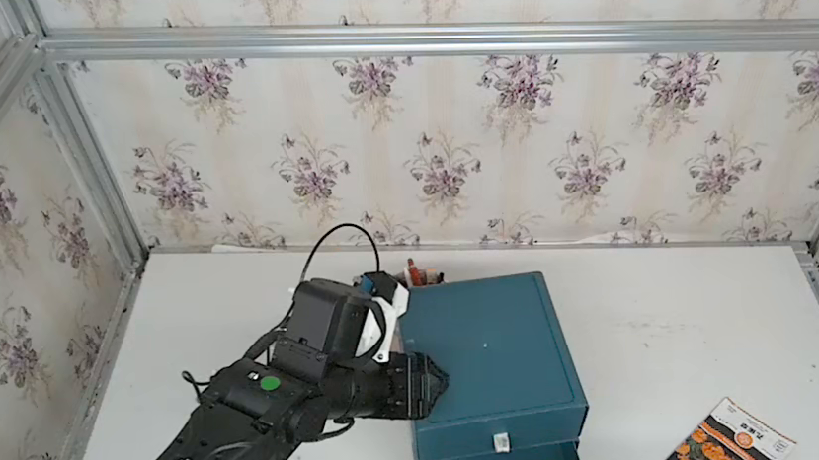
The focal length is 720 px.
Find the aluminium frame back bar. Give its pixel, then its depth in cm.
(342, 35), 96.9 cm
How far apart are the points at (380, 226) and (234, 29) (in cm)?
39.3
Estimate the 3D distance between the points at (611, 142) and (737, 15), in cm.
24.6
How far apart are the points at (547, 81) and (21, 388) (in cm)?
83.9
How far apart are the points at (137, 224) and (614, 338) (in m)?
0.806
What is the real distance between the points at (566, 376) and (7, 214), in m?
0.737
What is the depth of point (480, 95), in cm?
105.7
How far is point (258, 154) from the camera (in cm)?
112.4
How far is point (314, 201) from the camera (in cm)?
118.9
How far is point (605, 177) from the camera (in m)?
1.177
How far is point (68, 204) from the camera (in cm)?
106.8
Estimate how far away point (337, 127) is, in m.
1.088
